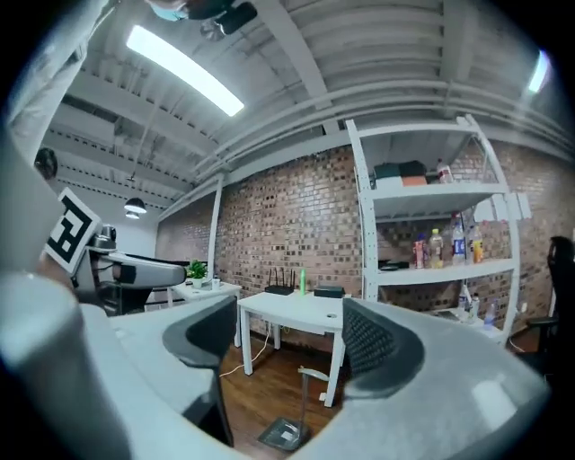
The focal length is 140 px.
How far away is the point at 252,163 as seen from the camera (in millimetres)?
2057

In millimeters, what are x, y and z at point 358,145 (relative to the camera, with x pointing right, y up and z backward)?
(430, 519, -685)

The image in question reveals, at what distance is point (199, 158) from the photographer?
7.492 ft

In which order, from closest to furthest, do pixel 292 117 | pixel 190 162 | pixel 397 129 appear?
pixel 397 129, pixel 292 117, pixel 190 162

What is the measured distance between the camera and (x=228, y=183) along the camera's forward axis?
230.6 cm

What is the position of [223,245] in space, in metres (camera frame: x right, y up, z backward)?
(-1.051, -0.241, -2.091)

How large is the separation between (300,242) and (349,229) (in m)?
0.519

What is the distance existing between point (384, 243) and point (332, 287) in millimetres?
608

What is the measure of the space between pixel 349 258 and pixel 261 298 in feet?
2.838

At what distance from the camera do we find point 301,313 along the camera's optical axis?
798 millimetres

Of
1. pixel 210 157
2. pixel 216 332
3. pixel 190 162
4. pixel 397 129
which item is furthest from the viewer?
pixel 190 162

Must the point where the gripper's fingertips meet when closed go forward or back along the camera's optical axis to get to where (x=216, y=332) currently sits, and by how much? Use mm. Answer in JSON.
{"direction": "back", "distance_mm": 42}

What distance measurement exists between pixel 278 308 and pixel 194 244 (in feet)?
8.647

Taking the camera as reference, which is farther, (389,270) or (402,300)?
(402,300)

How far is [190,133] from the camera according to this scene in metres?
1.557

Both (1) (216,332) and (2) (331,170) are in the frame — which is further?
(2) (331,170)

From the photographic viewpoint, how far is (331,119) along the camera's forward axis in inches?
48.87

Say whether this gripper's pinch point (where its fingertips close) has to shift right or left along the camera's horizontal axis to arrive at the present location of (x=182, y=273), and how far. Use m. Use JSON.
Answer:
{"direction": "left", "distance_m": 0.124}

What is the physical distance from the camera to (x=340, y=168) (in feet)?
4.488

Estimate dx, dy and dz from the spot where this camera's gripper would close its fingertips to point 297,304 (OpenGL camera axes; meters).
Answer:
(0.085, -0.505, -0.855)

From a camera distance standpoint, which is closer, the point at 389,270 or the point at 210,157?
the point at 389,270

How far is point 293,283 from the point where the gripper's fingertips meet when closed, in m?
1.389

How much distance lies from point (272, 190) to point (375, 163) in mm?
1245

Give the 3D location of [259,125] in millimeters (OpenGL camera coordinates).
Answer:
(-335, 1246, -1346)

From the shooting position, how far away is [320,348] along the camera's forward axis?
113.2 cm

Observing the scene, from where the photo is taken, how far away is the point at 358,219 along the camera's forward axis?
1210 millimetres

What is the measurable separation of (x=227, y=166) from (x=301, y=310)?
2.476 metres
